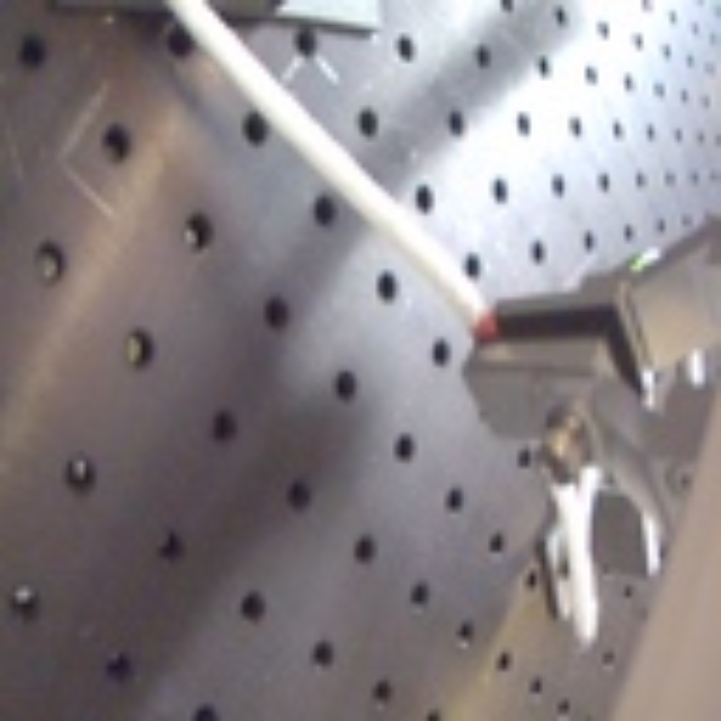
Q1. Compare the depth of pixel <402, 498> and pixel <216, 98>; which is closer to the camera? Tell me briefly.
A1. The closer one is pixel <216, 98>.

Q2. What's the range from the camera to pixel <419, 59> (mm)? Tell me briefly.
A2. 166 mm.

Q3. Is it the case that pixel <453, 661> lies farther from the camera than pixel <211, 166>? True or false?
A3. true

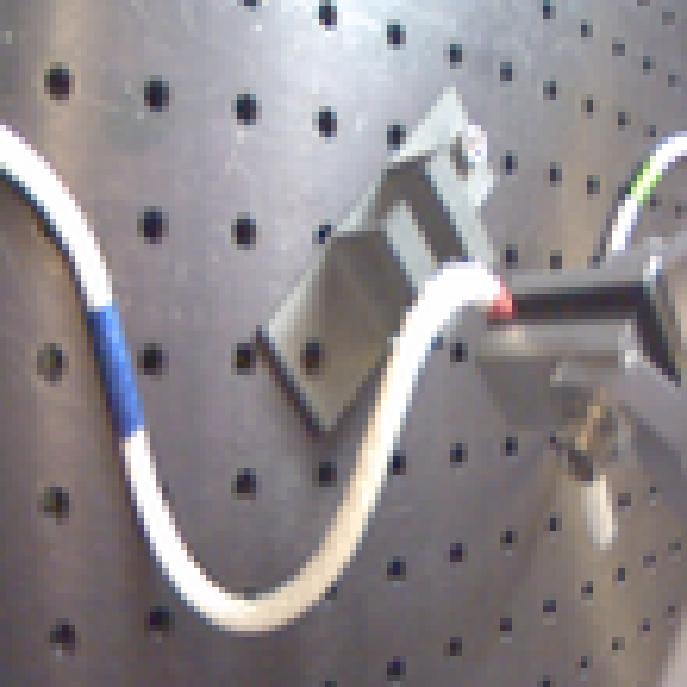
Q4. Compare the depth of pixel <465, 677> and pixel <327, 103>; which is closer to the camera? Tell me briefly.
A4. The closer one is pixel <327, 103>.

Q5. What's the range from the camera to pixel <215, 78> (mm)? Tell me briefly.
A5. 158 mm.

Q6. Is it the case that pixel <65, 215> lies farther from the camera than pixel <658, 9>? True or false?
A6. false

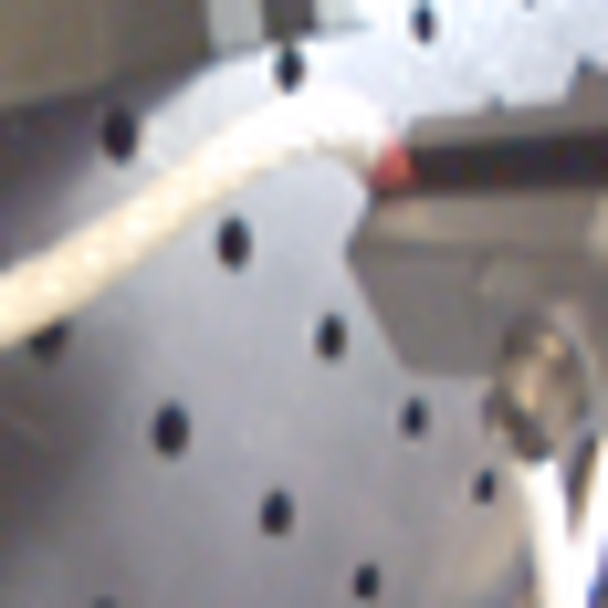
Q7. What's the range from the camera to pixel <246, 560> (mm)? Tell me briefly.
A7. 174 mm.

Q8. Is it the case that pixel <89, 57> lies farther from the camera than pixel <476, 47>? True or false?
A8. false

